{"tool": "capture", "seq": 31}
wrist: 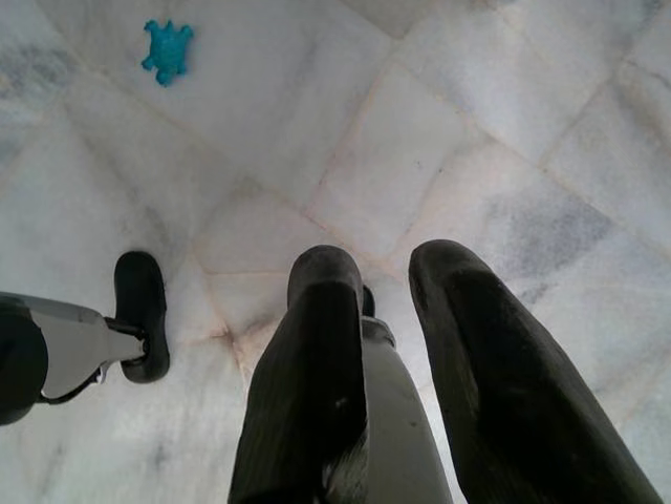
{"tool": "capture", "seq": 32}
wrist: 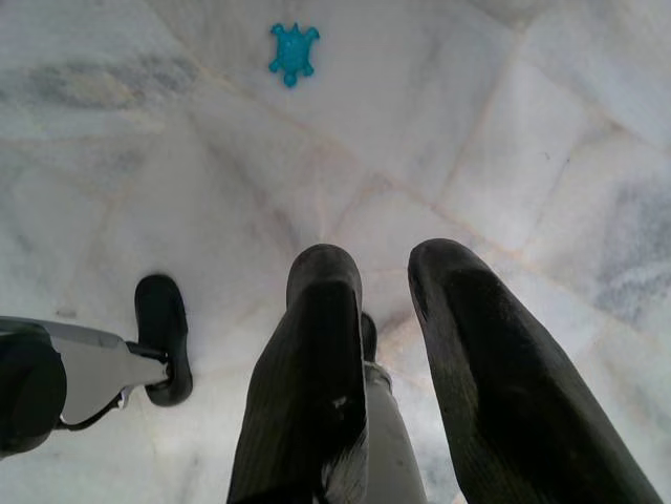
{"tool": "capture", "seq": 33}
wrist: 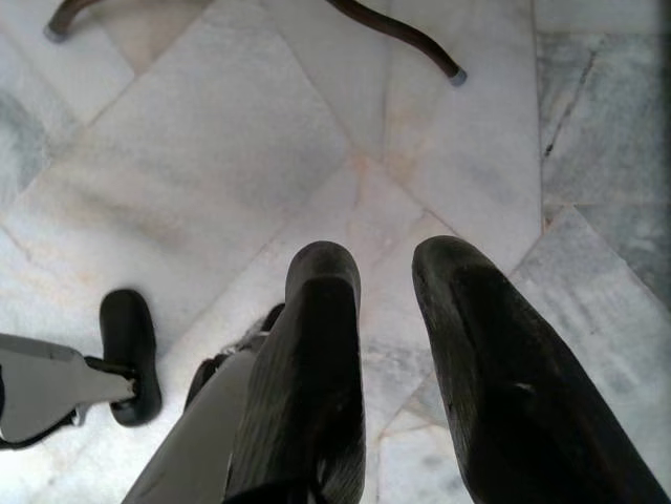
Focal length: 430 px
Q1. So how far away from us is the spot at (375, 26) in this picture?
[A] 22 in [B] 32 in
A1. [A]

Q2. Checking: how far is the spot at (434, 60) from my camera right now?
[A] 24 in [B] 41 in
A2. [A]

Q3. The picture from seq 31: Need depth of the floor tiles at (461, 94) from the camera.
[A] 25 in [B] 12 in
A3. [A]

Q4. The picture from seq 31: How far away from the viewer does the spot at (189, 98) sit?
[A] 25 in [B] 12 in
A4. [A]

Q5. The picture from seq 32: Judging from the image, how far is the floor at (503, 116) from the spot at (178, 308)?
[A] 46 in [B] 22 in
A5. [B]

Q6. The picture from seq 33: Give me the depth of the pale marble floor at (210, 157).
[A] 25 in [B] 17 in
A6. [A]

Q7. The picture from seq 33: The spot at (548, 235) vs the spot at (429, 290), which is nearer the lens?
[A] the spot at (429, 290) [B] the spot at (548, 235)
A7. [A]

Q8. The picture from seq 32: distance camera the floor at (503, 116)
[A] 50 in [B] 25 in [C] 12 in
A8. [B]

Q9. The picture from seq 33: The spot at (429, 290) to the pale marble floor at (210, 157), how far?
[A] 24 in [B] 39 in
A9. [A]

